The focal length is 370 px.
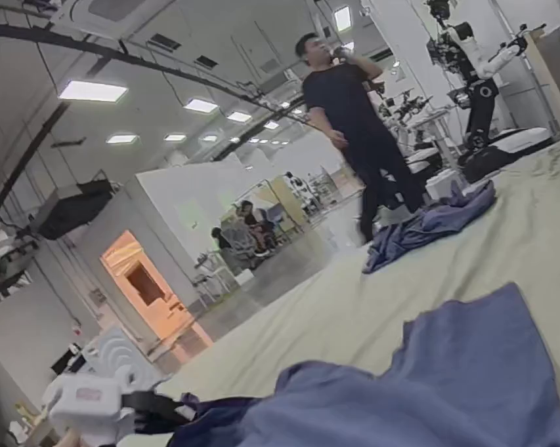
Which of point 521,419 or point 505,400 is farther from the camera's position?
point 505,400

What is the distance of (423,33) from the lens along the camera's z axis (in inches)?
214.13

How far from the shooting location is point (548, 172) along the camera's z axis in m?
0.723

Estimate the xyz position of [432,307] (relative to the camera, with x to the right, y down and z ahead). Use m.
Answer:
(0.211, 0.113, 0.481)

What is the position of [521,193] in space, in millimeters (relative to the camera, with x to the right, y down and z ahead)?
(509, -94, 703)

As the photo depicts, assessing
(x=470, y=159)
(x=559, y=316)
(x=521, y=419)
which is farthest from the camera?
(x=470, y=159)

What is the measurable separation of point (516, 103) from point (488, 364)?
4107mm

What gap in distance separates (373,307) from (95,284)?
8.303m

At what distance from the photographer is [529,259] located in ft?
1.397

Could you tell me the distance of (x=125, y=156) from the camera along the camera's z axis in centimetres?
805.7

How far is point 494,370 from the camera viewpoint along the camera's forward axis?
0.280 metres

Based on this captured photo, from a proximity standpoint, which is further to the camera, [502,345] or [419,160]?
[419,160]

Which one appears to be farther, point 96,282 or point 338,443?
point 96,282

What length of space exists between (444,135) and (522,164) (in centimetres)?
321.9

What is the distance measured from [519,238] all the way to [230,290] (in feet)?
21.410

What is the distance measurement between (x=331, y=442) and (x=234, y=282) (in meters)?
6.552

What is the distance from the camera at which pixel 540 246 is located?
0.437 meters

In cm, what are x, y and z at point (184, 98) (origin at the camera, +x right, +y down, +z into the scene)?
(-214.1, -269.0, 791.9)

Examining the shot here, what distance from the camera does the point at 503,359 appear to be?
28.4 centimetres

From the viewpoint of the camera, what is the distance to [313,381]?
0.456 m

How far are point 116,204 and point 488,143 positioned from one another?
7.209 m

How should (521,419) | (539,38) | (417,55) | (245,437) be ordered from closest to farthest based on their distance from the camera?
(521,419) → (245,437) → (539,38) → (417,55)

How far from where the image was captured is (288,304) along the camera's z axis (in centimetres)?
107.0
